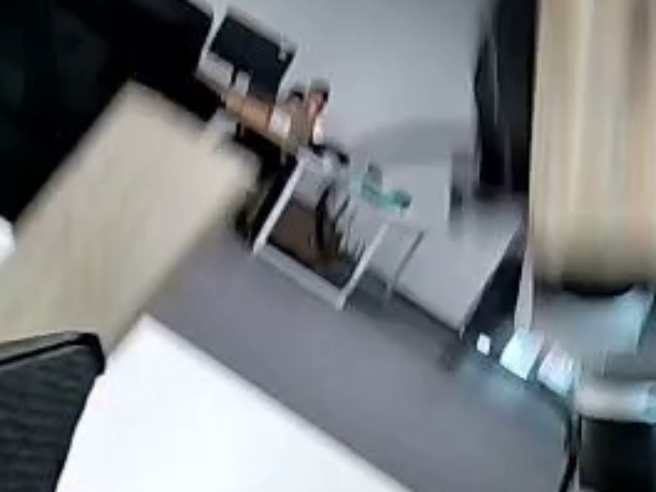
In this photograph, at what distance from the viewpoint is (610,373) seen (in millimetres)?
289

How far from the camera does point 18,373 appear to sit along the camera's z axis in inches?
3.22

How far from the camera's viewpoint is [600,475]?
0.30 m

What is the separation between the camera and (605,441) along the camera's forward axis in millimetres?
302
